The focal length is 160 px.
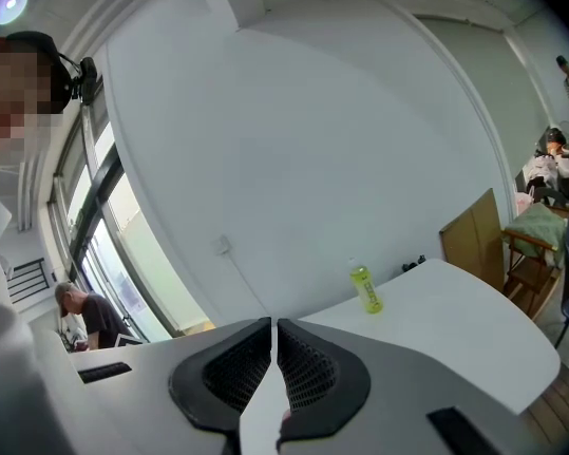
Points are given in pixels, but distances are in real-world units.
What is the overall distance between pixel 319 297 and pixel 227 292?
492 mm

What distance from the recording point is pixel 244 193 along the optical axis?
719 mm

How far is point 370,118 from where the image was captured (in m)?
0.625

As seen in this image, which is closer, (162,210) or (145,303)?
(162,210)

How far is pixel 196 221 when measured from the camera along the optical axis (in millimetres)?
752

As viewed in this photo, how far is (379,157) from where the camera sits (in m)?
0.650

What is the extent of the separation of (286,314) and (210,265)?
486mm

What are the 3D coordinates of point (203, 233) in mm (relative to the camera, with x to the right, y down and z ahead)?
(-417, 29, 759)

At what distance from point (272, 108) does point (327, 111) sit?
25.0 centimetres

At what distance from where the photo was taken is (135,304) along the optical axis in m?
1.219

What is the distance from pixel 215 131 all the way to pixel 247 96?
23.1 centimetres

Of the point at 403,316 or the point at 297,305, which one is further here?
the point at 297,305

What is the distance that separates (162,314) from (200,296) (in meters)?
0.908

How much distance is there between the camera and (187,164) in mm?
714

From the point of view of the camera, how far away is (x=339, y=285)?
0.749 metres

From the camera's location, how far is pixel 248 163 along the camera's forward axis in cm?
69.7

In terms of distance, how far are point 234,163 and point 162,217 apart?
524 millimetres

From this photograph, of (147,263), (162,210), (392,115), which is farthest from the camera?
(147,263)

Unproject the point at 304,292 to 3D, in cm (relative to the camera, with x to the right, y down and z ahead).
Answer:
(10.4, 33.1, 76.6)

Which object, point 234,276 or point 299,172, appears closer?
point 299,172

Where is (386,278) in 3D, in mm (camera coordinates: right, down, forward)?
(531, 254, 726)

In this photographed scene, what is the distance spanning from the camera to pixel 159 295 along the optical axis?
1192 millimetres

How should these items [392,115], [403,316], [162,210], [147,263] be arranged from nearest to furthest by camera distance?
[403,316] < [392,115] < [162,210] < [147,263]
